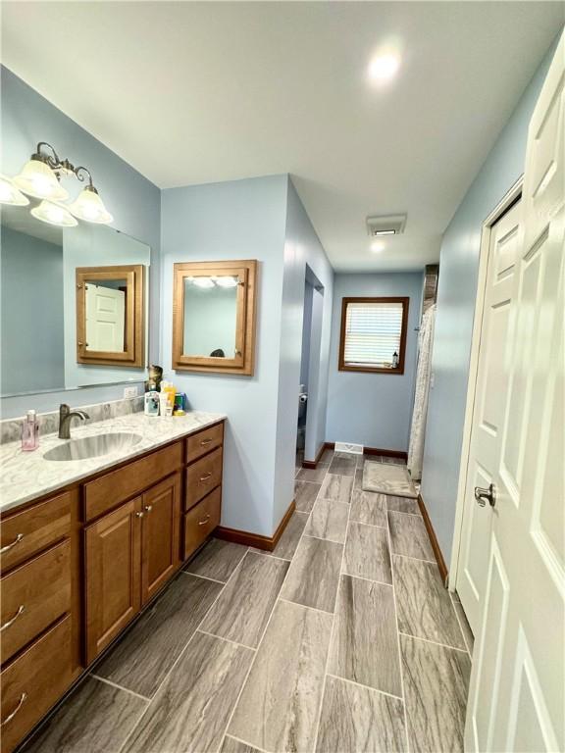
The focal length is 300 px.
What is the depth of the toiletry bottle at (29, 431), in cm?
132.4
